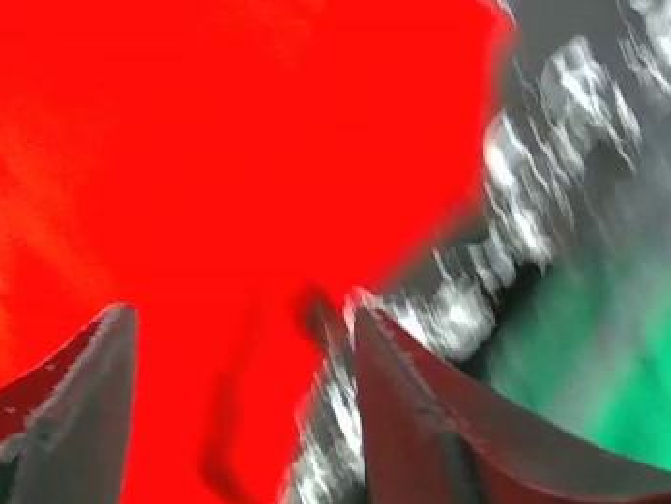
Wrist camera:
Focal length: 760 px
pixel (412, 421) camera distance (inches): 4.0
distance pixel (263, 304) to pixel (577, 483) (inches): 9.6
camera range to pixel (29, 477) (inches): 3.1
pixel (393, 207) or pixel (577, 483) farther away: pixel (393, 207)
